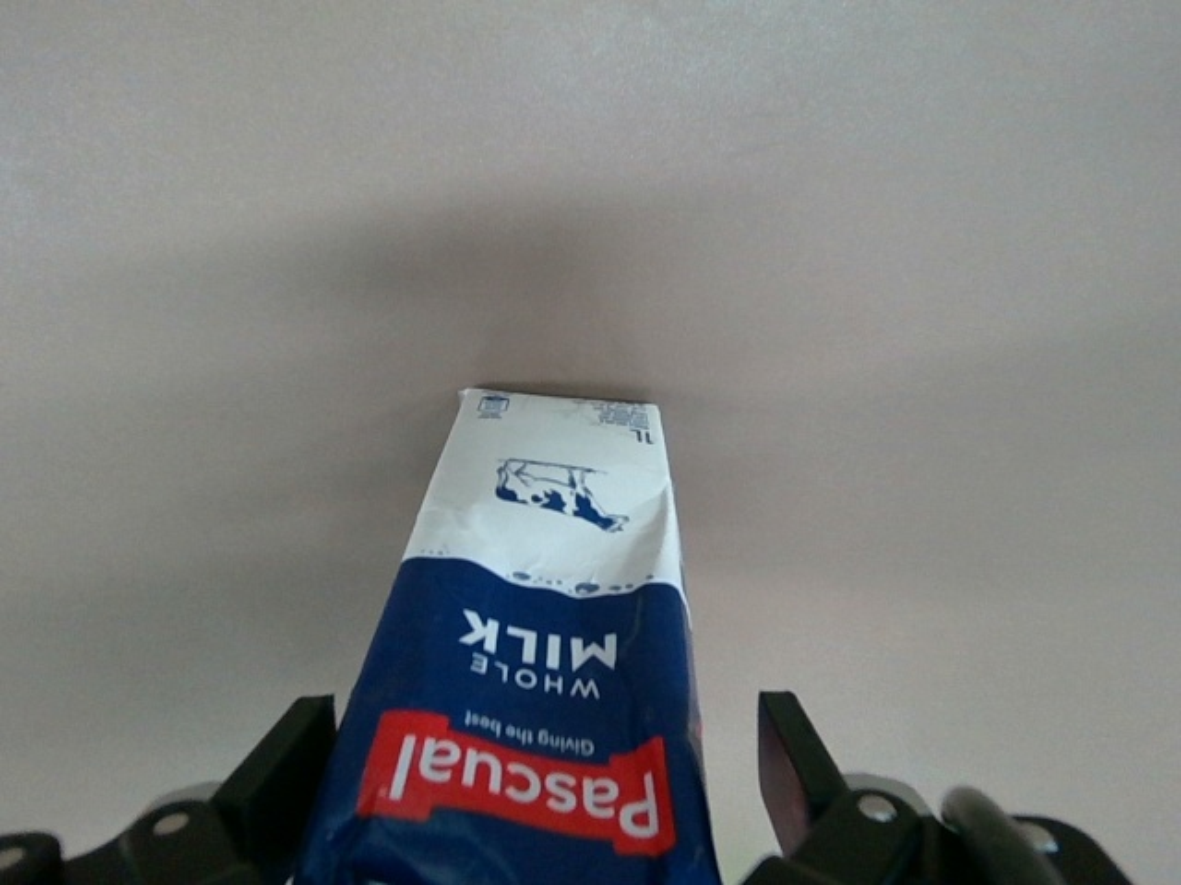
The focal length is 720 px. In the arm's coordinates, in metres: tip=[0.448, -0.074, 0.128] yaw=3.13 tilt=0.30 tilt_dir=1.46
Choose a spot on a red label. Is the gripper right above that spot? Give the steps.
Red label: at (425, 766)
Spot straight below the gripper: (572, 467)
Error right in the image: about -0.016 m
Error up in the image: about 0.023 m, after correcting for the viewing angle (in raw pixels, the point is below the landing spot)
Image right, in the arm's axes = (cos(yaw), sin(yaw)) = (cos(3.13), sin(3.13)) = (-1.000, 0.012)
Image up, in the arm's axes = (-sin(yaw), cos(yaw)) = (-0.012, -1.000)
Move = error right * image right + error up * image up = -0.016 * (-1.000, 0.012) + 0.023 * (-0.012, -1.000) = (0.016, -0.023) m
Target = tip + move = (0.448, -0.074) + (0.016, -0.023) = (0.464, -0.097) m
Length of the move = sqrt(0.016^2 + (-0.023)^2) = 0.028 m
Lined up (within 0.02 m)? 0.028 >= 0.02, so no
